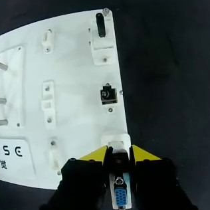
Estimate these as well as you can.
Input: Can you estimate how far the spot at pixel <193, 127> is from the multi-pin plug at <121, 197>, in millimeters? Tell me briefly.
Output: They're about 141 mm apart.
Input: Range to the multi-pin plug at <121, 197>, in millimeters? Tell me briefly.
Output: Around 88 mm.
Input: what is distance between the spot at pixel <45, 70> and the spot at pixel <137, 122>
Answer in millimeters. Tell me briefly.
Output: ~139 mm
